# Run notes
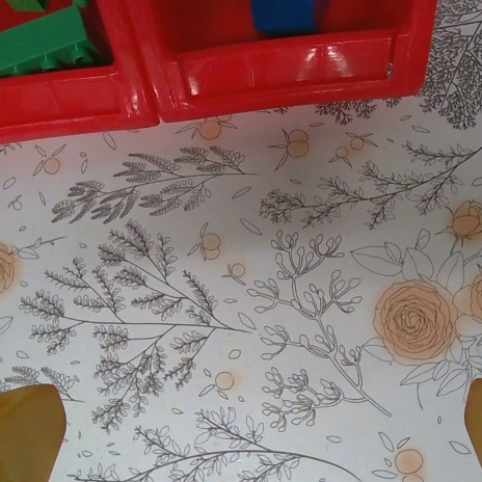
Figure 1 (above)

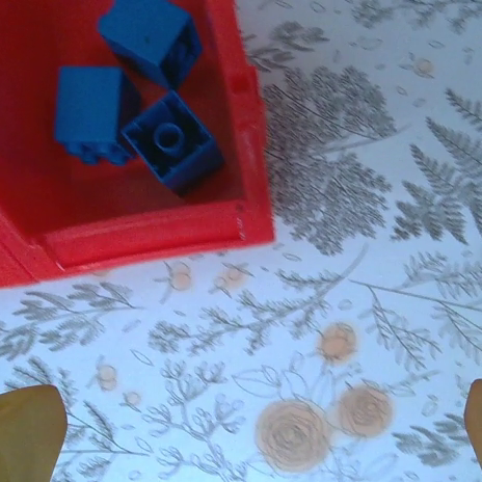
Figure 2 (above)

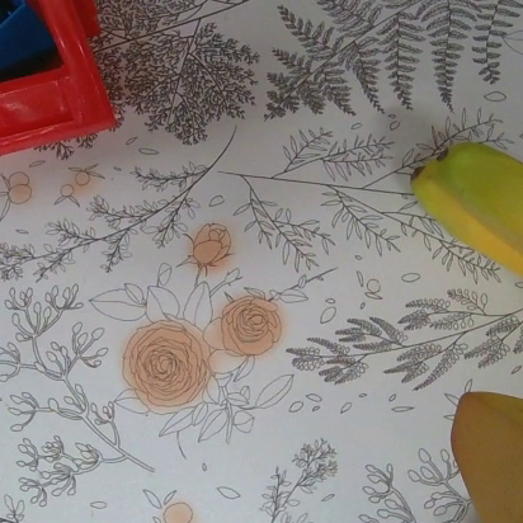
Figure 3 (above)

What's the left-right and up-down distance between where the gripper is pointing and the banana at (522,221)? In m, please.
right: 0.106 m, then up: 0.006 m

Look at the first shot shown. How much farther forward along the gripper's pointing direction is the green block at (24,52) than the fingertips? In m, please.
approx. 0.146 m

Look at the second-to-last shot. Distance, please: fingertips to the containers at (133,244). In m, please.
approx. 0.122 m

